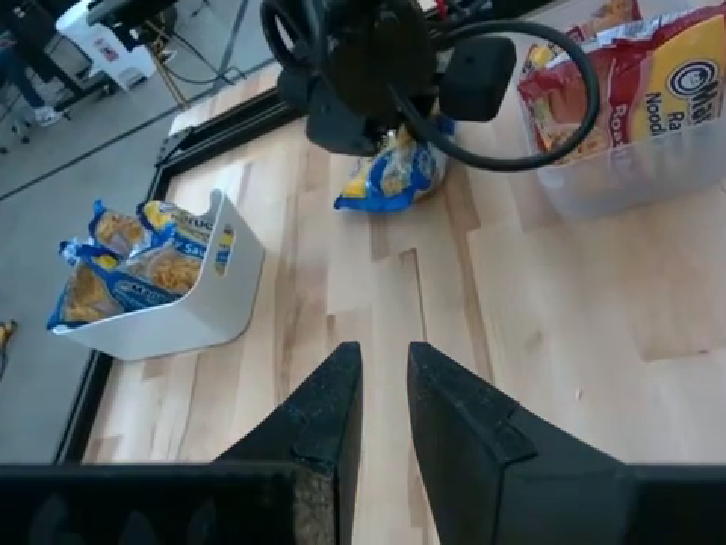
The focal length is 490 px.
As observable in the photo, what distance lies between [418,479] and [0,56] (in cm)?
511.9

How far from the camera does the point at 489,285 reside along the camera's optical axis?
37.6 centimetres

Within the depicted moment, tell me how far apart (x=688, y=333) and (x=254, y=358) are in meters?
0.327

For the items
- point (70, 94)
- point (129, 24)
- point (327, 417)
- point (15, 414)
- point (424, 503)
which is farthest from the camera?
point (70, 94)

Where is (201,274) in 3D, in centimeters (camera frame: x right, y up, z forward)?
(-13.8, -0.2, 41.2)

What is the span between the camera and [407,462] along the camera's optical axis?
1.070ft

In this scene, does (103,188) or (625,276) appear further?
(103,188)

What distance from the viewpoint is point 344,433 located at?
0.066 m

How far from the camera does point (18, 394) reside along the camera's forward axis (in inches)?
83.50

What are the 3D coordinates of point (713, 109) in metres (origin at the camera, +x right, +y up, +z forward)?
(0.203, 0.095, 0.293)

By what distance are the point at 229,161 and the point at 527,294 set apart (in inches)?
18.08

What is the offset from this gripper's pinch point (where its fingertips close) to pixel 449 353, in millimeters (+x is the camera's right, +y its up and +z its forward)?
(58, -38, 248)

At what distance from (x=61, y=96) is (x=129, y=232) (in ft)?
15.369

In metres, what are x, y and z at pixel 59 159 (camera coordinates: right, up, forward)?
(-2.308, 0.857, 3.602)

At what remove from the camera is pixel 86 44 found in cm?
334.9

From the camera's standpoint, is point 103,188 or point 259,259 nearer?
point 259,259

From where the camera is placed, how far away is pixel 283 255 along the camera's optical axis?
50.3 centimetres

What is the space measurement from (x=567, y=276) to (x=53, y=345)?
2474mm

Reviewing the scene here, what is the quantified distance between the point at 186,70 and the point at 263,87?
2.983 m

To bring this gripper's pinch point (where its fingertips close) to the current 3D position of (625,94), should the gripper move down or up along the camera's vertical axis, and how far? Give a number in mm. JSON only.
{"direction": "up", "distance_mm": 125}

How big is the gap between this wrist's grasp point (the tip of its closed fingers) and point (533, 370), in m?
0.244

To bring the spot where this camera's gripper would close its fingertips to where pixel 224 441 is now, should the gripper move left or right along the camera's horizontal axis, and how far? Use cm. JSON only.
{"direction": "left", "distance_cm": 12.1}

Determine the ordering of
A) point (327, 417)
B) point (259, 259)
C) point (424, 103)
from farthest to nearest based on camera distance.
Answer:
point (259, 259) > point (424, 103) > point (327, 417)

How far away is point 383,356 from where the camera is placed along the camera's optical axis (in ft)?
1.252

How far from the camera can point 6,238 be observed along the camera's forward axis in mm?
3217

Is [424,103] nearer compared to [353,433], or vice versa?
[353,433]

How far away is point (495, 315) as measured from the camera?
359 mm
